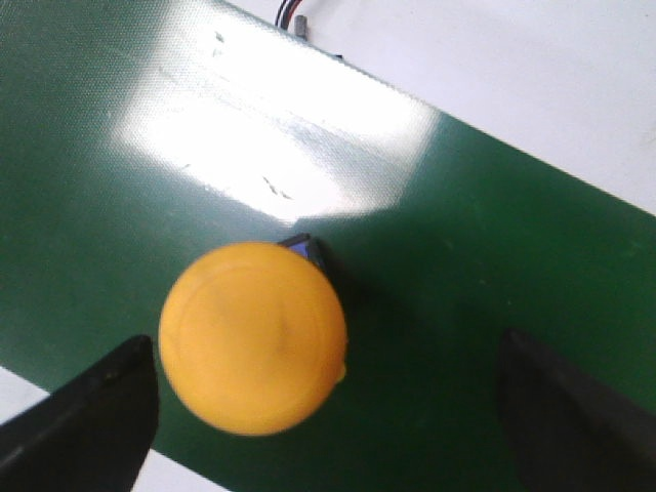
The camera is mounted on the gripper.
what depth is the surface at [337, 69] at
17.4 centimeters
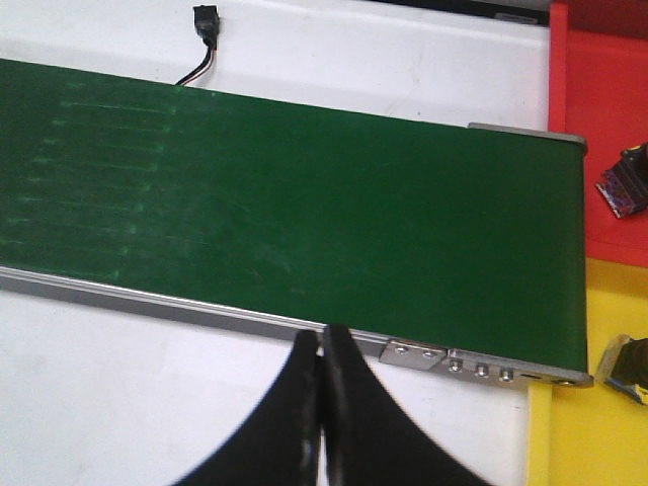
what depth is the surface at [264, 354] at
34.7 centimeters
